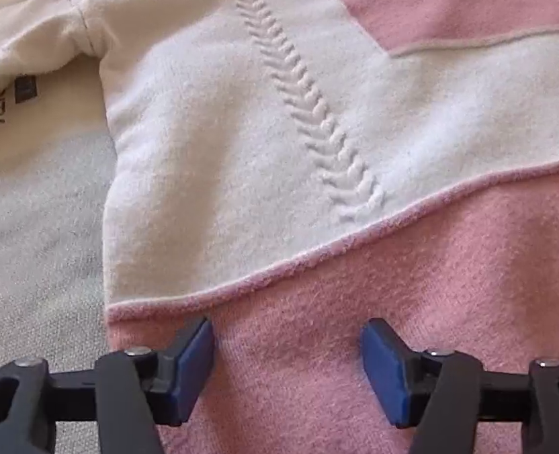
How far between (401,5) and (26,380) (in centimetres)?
29.4

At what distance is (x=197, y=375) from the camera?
0.399 ft

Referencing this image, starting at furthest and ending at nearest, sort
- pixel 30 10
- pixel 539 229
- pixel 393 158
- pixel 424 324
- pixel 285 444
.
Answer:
pixel 30 10 → pixel 393 158 → pixel 539 229 → pixel 424 324 → pixel 285 444

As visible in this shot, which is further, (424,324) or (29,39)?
(29,39)

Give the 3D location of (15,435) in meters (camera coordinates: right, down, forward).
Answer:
(-0.042, 0.033, 0.067)

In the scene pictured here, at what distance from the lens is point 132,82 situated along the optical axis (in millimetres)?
243

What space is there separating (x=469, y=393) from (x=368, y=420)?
0.066 metres

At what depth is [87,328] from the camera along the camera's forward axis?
16.7 cm

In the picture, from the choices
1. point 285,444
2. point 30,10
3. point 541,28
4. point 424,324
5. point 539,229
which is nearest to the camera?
point 285,444

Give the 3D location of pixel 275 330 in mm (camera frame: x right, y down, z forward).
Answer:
(-1, 34, 163)

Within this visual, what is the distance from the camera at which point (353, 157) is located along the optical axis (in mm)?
208

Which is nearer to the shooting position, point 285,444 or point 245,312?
point 285,444

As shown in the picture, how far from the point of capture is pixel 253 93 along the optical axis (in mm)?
237

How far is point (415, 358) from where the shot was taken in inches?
4.34

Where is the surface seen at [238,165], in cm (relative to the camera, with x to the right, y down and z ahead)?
(-1.7, -2.6, 20.7)

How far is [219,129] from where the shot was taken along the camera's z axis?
0.221 metres

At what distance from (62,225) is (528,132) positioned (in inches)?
8.49

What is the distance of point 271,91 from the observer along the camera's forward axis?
0.780 ft

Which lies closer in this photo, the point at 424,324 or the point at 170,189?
the point at 424,324

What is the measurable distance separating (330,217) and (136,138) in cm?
9.6

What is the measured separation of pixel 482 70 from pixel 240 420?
8.42 inches

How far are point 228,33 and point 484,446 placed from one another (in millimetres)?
243

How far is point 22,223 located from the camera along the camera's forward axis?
7.69 inches
